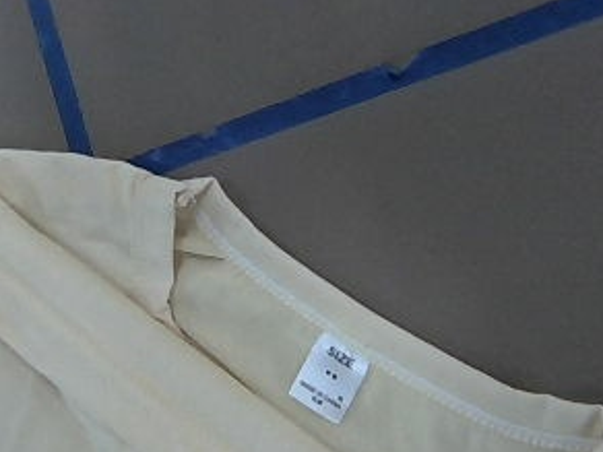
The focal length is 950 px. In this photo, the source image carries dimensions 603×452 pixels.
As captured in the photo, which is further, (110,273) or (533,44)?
(110,273)

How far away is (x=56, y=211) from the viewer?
1.175 ft

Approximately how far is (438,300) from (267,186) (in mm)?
72

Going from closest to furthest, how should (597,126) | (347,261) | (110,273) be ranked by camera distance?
(597,126) < (347,261) < (110,273)

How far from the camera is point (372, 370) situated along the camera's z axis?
32.6 cm

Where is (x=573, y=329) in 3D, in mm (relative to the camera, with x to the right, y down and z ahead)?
(85, 32, 308)

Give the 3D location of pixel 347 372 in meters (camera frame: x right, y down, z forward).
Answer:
(0.015, 0.050, 0.328)

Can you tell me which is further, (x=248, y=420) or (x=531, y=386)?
(x=248, y=420)

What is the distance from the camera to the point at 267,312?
13.33 inches

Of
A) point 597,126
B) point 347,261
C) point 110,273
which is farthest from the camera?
point 110,273

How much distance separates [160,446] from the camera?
1.146 feet

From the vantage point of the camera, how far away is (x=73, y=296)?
0.36 meters

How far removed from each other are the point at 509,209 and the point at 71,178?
0.16 metres

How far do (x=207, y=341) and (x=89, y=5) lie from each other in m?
0.14

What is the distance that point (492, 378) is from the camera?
1.022ft

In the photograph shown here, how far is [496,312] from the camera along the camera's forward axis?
31.5cm

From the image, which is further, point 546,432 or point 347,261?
point 347,261

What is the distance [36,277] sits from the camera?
0.36m

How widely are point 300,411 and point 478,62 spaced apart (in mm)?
133

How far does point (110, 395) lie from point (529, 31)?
0.641 feet

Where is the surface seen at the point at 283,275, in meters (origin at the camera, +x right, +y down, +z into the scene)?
(-0.006, 0.017, 0.334)

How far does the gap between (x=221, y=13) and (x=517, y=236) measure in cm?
13.0

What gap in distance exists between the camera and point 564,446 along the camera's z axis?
0.31 metres
